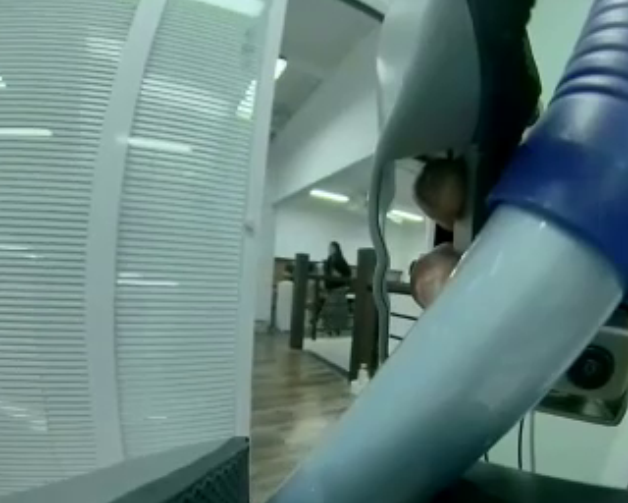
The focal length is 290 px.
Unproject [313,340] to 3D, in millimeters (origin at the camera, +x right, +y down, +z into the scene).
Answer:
(-11, 1325, 4252)

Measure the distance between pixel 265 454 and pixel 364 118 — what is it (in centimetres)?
316.8

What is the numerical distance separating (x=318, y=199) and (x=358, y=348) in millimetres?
3527

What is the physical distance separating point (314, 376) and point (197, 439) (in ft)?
7.27

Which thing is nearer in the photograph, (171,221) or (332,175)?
(171,221)

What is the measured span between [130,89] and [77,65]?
213 millimetres

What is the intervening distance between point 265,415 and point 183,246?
5.468ft

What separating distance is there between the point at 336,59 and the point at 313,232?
2.94 meters

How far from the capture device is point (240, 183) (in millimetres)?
1034

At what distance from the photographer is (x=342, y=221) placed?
18.928 feet

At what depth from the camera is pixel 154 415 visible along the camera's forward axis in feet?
2.76

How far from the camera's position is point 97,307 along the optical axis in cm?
78.3

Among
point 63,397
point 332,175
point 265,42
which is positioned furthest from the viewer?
point 332,175

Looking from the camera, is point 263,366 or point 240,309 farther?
point 263,366

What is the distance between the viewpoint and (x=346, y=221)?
579.5 cm

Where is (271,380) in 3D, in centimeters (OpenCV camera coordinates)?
(-42.8, 129.6, 278.6)

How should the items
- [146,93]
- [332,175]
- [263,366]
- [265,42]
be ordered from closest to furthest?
1. [146,93]
2. [265,42]
3. [263,366]
4. [332,175]

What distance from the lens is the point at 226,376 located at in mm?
976

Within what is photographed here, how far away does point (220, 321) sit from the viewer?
38.52 inches

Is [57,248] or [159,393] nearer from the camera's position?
[57,248]

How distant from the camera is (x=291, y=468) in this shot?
1.38 m

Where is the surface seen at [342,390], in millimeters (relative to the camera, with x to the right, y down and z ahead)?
(279, 1318, 2623)

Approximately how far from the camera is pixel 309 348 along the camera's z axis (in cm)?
405.7
